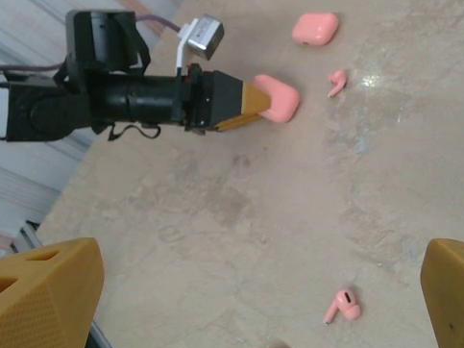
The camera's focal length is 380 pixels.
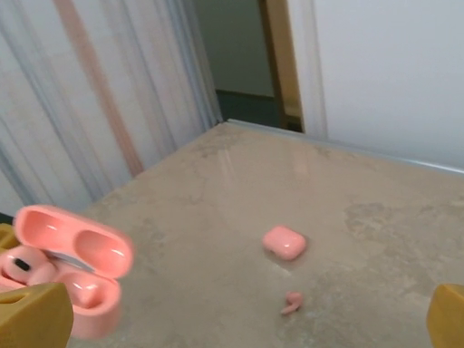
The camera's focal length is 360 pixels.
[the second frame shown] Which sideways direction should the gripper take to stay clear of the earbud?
right
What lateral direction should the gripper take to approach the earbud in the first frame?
right
